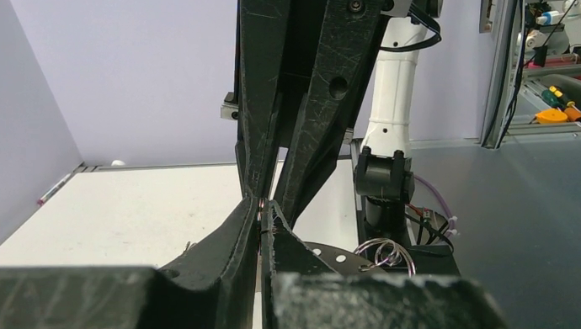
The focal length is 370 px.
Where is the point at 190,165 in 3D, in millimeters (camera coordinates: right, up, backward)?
(-253, -2, -913)

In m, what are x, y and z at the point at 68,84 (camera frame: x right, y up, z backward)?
(-0.561, 0.202, -0.888)

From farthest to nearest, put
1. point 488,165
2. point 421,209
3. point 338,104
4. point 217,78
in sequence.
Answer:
point 217,78 > point 488,165 > point 421,209 > point 338,104

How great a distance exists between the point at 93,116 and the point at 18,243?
1.198ft

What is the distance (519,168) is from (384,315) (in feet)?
2.708

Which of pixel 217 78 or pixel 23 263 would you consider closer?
pixel 23 263

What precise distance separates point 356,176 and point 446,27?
406 millimetres

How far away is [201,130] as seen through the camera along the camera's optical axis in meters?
0.914

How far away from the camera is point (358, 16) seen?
0.149 m

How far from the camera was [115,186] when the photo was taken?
852mm

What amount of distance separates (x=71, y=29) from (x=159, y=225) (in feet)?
1.687

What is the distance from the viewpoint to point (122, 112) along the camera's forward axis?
0.912 m

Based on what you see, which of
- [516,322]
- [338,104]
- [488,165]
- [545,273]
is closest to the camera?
[338,104]

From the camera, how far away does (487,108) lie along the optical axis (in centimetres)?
77.4

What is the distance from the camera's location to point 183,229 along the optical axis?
68.3 cm

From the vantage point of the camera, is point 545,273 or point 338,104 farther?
point 545,273

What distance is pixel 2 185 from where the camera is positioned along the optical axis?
2.491ft

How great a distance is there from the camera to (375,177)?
1.735ft

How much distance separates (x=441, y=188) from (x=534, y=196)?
151 mm

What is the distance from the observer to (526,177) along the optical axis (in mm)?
703

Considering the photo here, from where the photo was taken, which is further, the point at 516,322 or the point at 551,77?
the point at 551,77

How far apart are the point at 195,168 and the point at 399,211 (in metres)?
0.502

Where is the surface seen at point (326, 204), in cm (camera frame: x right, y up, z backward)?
(6.8, -7.6, -70.4)
